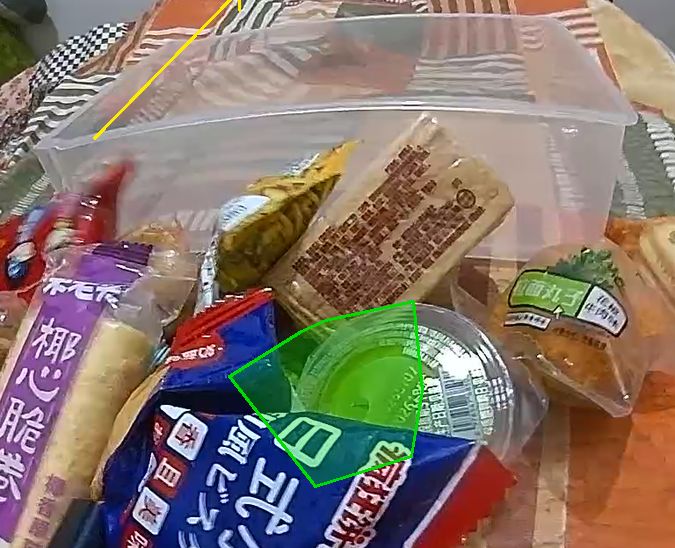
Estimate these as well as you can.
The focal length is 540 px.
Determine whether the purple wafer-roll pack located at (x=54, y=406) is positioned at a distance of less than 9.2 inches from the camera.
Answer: Yep
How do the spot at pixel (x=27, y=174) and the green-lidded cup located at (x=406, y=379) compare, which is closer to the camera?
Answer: The green-lidded cup located at (x=406, y=379)
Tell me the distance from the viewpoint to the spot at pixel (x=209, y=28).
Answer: 28.1 inches
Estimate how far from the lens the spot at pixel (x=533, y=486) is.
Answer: 5.3 inches
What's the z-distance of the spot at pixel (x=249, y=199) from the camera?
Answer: 6.9 inches
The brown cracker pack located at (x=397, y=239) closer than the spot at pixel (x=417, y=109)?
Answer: Yep
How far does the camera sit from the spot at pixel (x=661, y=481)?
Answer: 5.1 inches
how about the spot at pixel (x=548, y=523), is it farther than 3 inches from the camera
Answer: Yep
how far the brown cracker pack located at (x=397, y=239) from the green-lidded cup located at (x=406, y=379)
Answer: 1.6 inches
